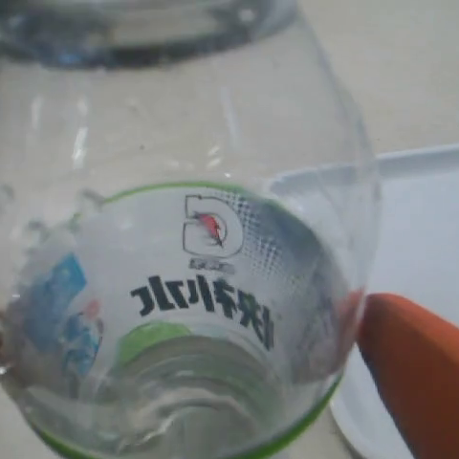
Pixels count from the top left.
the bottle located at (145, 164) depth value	0.358 m
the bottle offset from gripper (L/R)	0.024 m left
